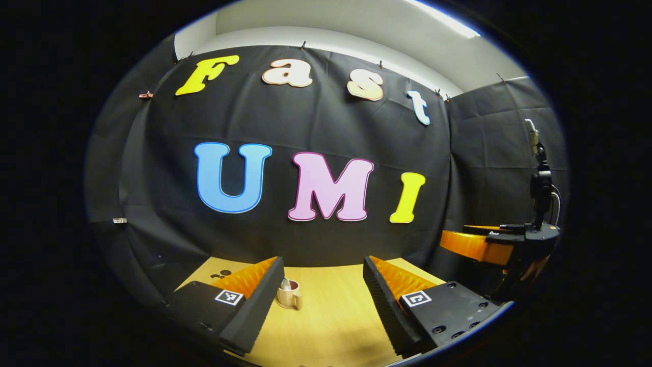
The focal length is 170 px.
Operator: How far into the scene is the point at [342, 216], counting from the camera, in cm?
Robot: 70.9
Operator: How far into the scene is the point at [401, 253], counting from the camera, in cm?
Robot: 82.7
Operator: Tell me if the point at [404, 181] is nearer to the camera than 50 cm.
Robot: Nope
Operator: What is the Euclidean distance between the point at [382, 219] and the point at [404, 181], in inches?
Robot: 9.6
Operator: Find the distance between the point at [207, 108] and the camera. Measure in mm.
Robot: 507
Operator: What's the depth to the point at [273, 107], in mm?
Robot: 597
